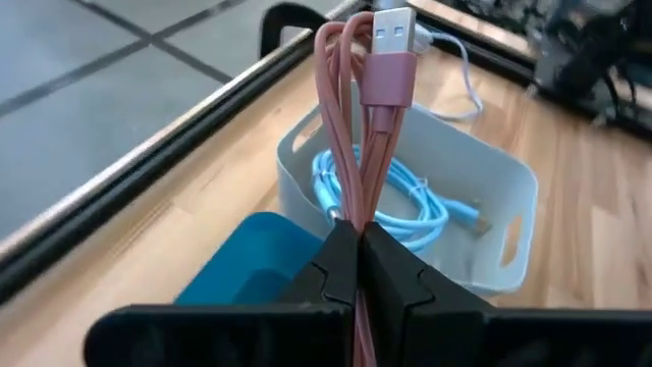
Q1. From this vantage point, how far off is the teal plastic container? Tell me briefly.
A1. Depth: 10 in.

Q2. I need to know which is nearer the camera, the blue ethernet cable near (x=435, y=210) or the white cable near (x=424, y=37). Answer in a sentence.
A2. I'd say the blue ethernet cable.

